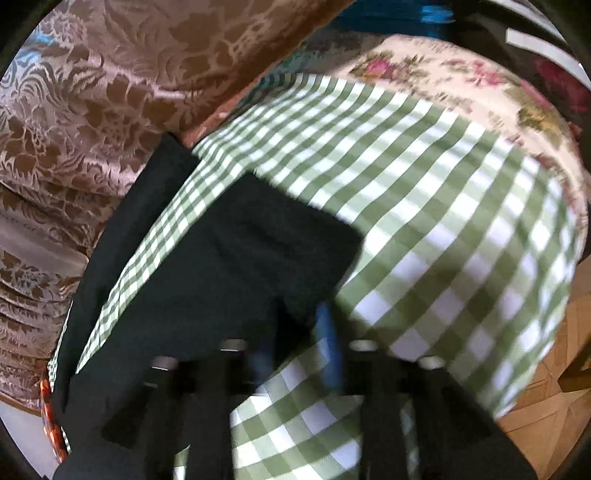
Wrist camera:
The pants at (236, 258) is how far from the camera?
17.0 cm.
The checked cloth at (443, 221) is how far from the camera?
11.1 cm.
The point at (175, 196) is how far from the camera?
28.1 cm.
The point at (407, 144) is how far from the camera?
14.9 cm.
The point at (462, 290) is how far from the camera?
9.1 cm.
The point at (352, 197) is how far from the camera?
15.0 cm.
